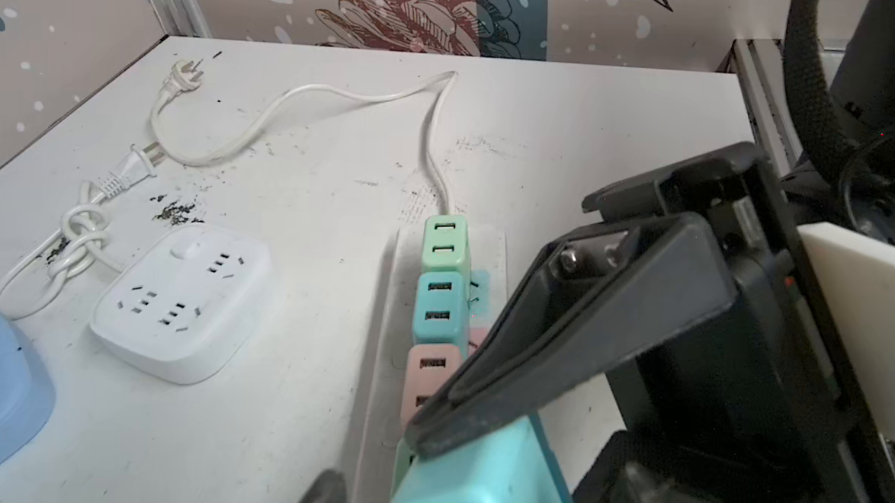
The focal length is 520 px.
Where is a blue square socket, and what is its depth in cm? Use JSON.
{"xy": [443, 315], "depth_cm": 26.7}
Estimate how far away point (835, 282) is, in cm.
12.3
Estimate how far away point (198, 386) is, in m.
0.33
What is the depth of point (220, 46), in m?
0.65
